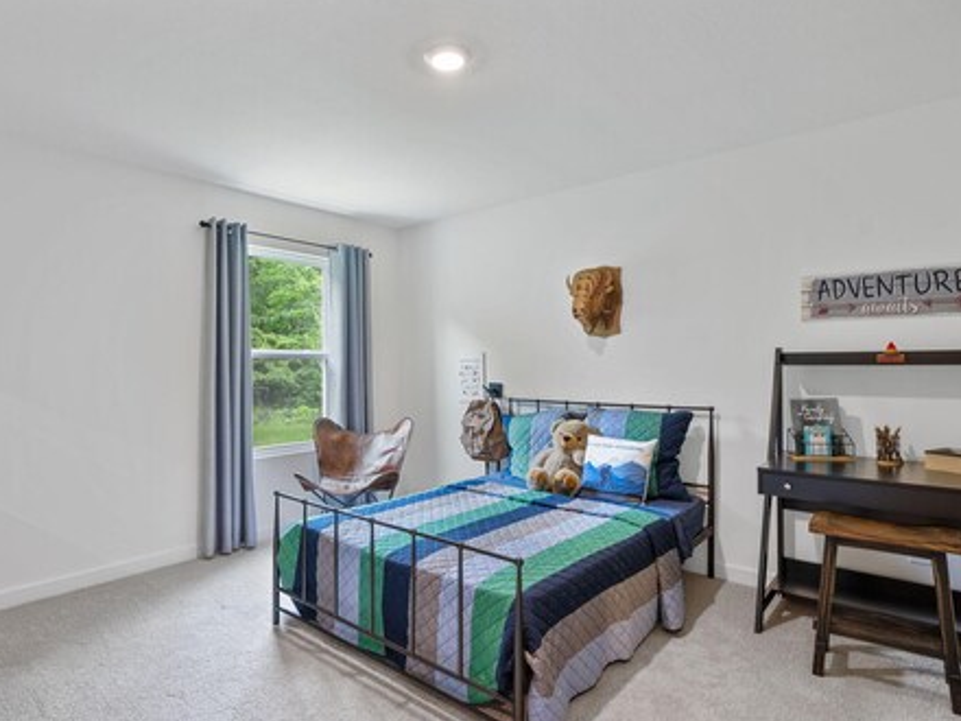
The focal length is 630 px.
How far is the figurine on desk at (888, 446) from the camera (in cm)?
283.2
